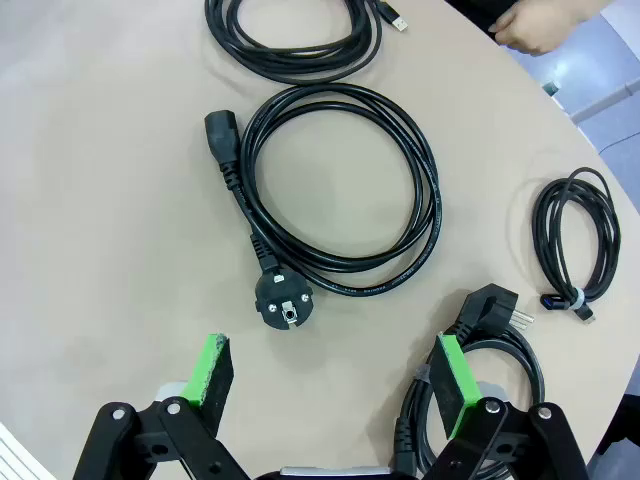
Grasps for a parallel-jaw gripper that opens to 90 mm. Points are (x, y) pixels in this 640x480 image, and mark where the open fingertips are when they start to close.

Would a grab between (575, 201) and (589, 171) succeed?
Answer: No

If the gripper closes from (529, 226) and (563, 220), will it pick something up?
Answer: Yes

